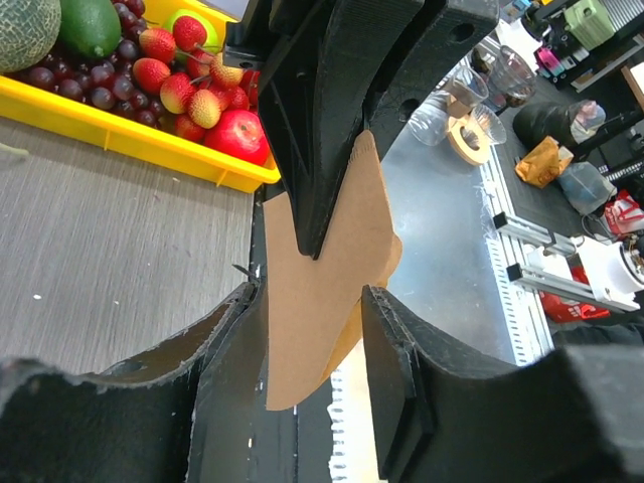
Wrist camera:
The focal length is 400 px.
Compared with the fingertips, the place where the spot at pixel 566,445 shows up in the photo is lower.
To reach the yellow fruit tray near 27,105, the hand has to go left.
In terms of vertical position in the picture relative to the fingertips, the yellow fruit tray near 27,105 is further up.
